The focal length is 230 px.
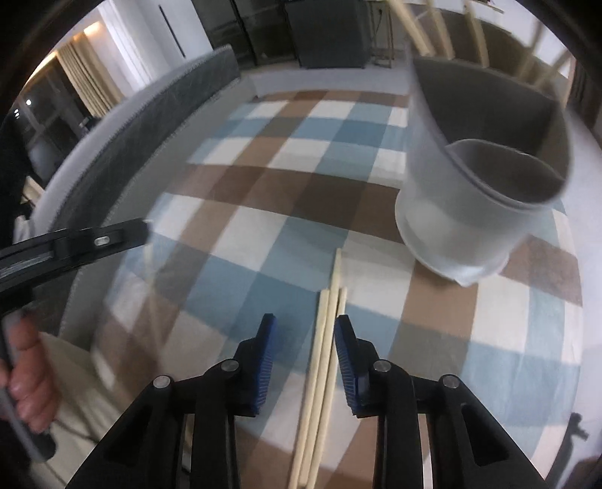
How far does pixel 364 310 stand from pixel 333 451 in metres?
0.113

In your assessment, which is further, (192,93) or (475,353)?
(192,93)

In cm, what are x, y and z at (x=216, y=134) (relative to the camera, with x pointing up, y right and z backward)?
(22.9, -16.2, -35.0)

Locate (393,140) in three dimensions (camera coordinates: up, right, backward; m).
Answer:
(0.153, 0.110, -0.252)

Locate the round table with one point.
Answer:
(553,338)

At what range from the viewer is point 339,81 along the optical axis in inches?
43.63

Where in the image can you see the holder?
(462, 210)

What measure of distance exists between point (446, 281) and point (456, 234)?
0.212 ft

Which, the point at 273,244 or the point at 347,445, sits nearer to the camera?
the point at 347,445

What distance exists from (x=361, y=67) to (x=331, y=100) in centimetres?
145.4

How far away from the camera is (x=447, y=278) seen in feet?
0.508

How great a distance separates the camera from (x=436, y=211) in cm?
11.8

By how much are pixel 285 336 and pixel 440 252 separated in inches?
5.17

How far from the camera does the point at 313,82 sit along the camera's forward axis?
115.5cm

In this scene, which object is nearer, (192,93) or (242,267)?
(242,267)

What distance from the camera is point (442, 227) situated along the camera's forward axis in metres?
0.123

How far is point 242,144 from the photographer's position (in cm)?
31.0

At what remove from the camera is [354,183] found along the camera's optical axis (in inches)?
9.01

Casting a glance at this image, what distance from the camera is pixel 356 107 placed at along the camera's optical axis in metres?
0.305
